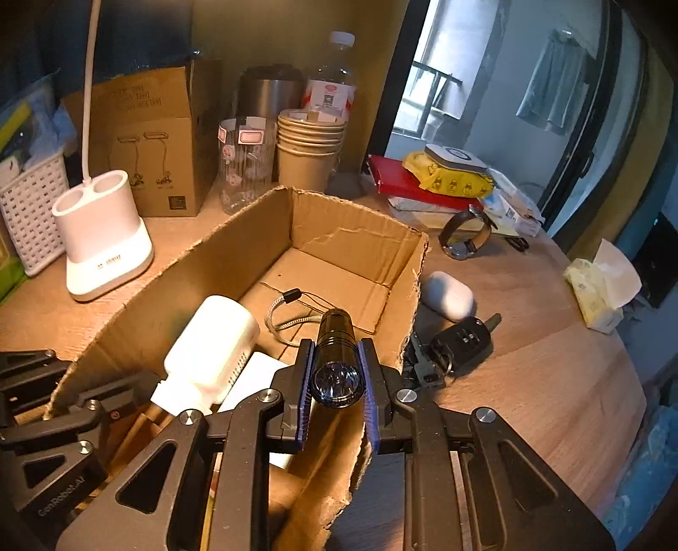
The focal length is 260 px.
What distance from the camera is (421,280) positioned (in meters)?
0.260

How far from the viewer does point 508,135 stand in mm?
1715

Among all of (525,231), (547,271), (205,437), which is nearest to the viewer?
(205,437)

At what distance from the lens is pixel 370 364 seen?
0.320 ft

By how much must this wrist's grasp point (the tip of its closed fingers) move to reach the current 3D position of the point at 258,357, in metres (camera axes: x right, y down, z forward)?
(-0.045, 0.009, 0.011)

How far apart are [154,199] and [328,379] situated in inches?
11.03

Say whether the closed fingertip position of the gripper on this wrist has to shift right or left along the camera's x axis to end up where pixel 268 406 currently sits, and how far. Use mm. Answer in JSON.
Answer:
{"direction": "left", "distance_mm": 22}

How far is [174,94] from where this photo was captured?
0.155 metres

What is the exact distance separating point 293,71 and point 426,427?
0.377 m

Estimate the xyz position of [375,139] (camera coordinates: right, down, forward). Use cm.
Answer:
(8.0, -27.6, 46.6)

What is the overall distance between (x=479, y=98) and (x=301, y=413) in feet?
7.836

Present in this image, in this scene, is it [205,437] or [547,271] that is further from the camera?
[547,271]

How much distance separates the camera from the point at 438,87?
1669 millimetres

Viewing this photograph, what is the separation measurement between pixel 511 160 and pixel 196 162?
2.456m

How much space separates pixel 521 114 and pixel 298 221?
6.142ft

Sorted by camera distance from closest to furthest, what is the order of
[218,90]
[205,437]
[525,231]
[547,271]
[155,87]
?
1. [205,437]
2. [155,87]
3. [218,90]
4. [547,271]
5. [525,231]

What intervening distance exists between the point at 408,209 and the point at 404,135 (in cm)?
191.8

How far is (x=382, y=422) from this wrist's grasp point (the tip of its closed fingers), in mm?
60

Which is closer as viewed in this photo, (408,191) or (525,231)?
(408,191)

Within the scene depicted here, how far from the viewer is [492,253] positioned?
332 millimetres

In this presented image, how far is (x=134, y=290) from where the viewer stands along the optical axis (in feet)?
0.601

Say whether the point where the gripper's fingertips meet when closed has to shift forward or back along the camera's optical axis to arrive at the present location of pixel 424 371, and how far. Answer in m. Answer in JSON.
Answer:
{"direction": "forward", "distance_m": 0.051}

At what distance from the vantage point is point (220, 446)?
63mm

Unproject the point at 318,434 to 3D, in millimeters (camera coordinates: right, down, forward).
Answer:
(-10, 96, 138)

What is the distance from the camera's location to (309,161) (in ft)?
0.822

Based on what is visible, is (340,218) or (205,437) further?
(340,218)

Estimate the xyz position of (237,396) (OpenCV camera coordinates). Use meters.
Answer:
(-0.052, 0.063, 0.121)
